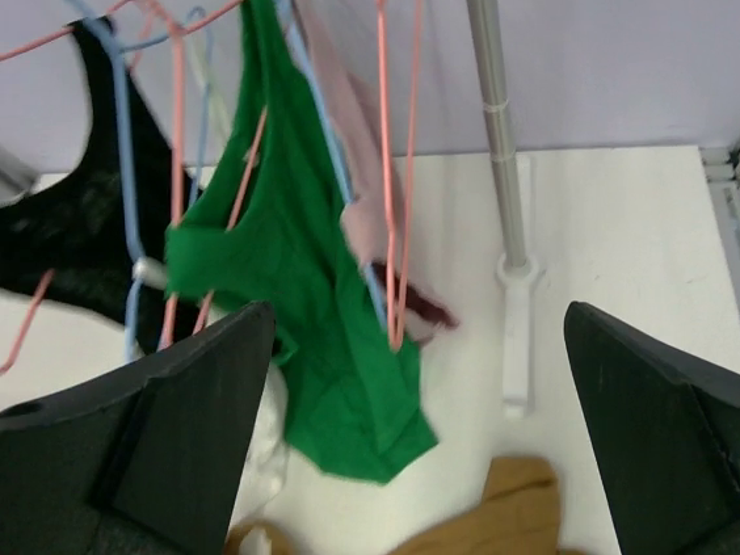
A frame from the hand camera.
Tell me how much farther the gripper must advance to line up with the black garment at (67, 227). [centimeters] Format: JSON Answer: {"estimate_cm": 20.4}
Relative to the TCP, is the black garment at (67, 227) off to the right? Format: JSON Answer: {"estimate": false}
